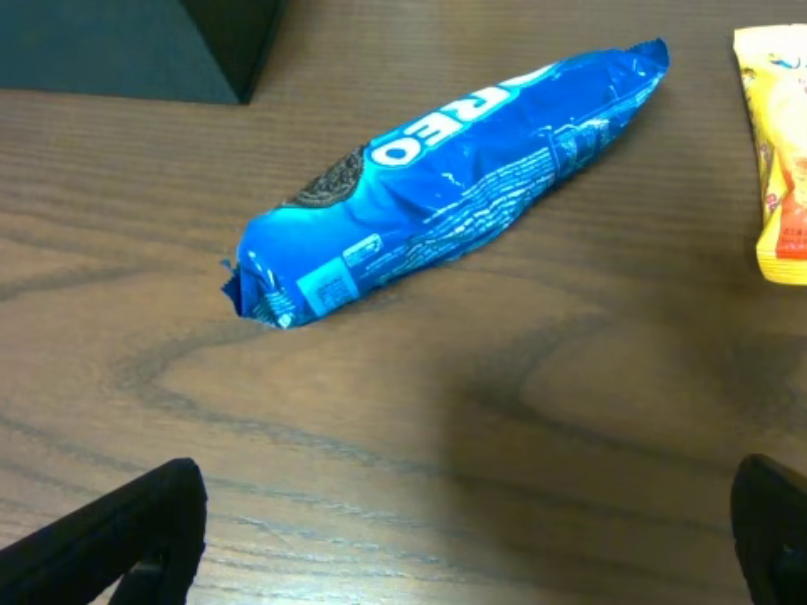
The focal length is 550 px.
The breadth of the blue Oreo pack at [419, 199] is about 5.2 centimetres.
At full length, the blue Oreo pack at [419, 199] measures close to 17.2 centimetres.
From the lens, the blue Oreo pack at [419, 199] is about 19.2 centimetres away.
